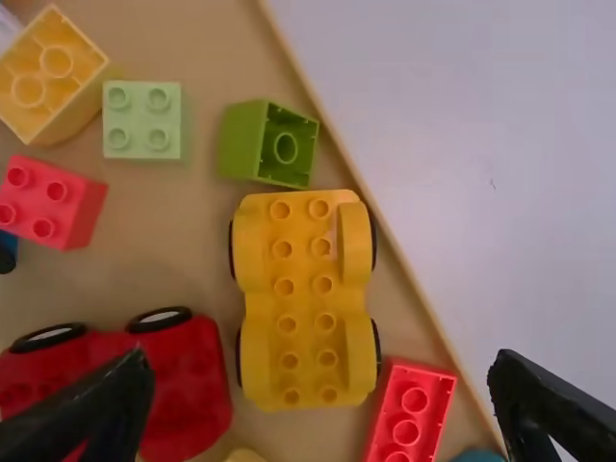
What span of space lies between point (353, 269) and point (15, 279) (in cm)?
16.0

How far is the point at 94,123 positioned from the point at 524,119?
20.5 cm

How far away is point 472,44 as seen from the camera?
18.0 cm

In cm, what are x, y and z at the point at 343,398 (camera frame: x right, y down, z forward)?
(1.2, 7.1, 16.1)

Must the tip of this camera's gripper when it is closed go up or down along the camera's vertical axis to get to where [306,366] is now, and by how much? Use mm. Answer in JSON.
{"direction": "down", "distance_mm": 21}

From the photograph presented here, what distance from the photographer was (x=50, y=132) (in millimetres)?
156

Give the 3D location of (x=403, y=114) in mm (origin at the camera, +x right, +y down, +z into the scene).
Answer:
(42, -58, 181)

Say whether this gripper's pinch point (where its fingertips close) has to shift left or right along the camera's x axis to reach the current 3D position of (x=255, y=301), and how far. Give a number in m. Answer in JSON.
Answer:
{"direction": "left", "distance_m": 0.026}

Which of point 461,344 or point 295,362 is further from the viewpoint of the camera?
point 461,344

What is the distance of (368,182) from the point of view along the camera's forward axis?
183 millimetres

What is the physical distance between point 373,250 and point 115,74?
134 millimetres

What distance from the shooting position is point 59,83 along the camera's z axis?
0.495ft

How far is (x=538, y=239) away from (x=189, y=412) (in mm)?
185

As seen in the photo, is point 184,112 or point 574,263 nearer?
point 184,112

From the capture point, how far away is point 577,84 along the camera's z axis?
0.602 feet

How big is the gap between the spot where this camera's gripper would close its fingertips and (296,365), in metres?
0.068

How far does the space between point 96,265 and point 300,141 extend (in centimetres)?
11.3

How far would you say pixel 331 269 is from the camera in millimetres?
159

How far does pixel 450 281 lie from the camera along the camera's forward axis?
0.616 feet

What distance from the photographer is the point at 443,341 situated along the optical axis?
7.38 inches

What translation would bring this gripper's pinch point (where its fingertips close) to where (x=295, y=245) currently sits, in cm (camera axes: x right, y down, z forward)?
(-0.9, -3.0, 6.2)

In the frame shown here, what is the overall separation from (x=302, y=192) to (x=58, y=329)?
0.424ft

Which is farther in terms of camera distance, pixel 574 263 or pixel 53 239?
pixel 574 263

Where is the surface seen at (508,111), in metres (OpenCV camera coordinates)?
(0.094, -0.061, 0.183)

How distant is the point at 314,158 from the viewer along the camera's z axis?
17.8 cm
